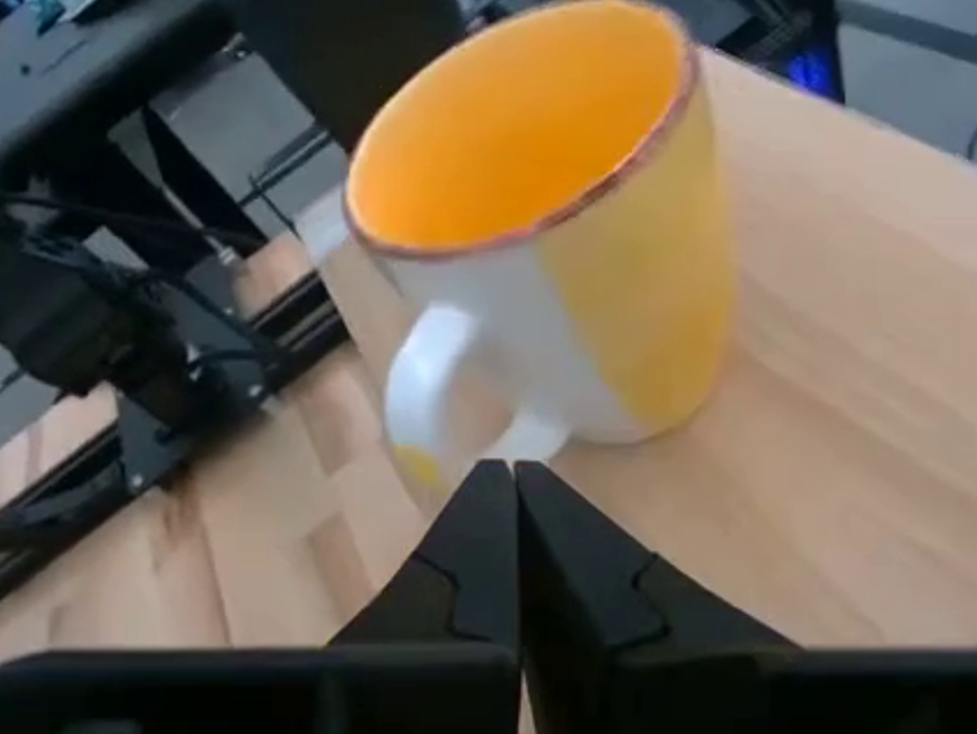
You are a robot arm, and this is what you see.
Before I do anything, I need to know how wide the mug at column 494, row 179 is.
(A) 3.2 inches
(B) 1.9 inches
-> A
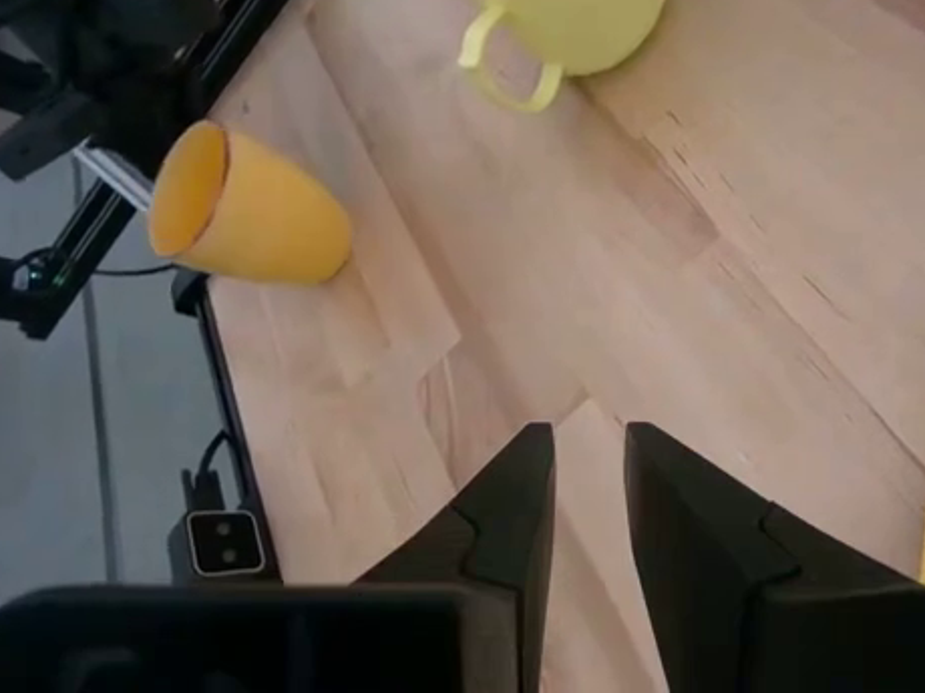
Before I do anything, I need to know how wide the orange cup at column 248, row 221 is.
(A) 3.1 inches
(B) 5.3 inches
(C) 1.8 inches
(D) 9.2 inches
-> A
